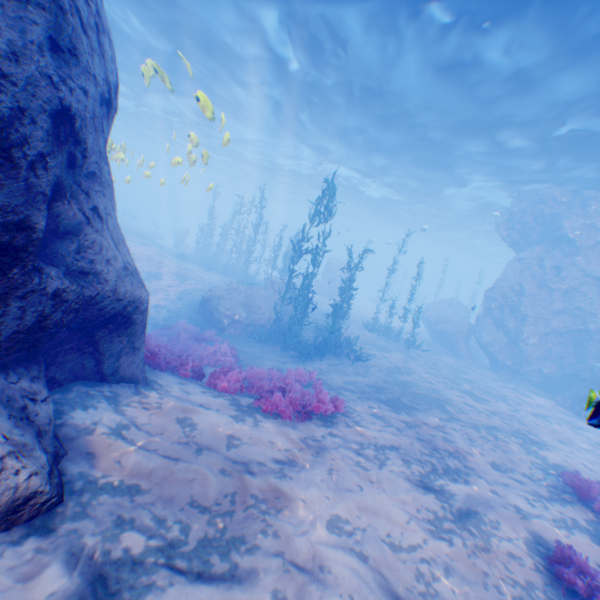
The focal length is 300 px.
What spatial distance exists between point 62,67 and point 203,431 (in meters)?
5.66

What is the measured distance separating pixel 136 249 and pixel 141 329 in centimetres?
1853

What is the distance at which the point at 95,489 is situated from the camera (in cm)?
356

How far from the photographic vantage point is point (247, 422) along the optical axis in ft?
20.0

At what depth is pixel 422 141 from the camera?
62.7 feet

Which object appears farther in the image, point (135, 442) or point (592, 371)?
point (592, 371)

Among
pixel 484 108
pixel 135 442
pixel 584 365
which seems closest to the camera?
pixel 135 442

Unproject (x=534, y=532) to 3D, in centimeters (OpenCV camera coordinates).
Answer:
(422, 417, 539)

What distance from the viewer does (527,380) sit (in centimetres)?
1873

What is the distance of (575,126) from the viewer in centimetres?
1365

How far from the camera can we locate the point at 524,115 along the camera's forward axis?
1398cm

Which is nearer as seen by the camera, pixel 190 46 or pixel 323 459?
pixel 323 459

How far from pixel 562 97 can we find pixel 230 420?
1727cm

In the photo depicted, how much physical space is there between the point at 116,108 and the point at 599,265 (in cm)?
2410

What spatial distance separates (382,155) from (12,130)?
947 inches

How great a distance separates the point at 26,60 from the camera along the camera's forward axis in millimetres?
3062

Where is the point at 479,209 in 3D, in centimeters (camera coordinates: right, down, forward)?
(1720, -867, 2873)

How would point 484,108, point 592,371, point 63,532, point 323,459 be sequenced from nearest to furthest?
point 63,532 → point 323,459 → point 484,108 → point 592,371

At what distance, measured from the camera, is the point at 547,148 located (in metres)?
16.0

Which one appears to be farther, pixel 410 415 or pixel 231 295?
pixel 231 295

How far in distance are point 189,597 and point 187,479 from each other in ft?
4.78

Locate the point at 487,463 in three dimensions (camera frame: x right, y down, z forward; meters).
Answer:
(4.61, 4.02, 7.36)

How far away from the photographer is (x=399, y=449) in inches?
269
